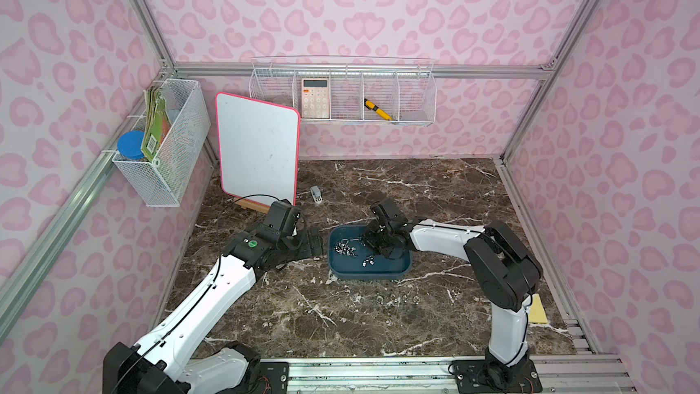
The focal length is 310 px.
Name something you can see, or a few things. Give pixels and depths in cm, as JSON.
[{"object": "teal plastic storage box", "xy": [350, 256], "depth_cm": 95.8}, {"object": "pile of silver wing nuts", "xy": [343, 247], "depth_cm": 97.0}, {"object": "white pink calculator", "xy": [315, 92], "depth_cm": 96.3}]
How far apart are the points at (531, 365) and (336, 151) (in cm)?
91.2
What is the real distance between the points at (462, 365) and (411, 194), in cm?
54.7
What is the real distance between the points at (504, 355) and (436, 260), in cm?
34.5
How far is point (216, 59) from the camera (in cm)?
96.1
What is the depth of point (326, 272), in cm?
93.0
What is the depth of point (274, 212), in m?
0.602
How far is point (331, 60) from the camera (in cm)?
97.1
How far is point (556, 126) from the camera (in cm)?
99.6
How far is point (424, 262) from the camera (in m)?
0.946
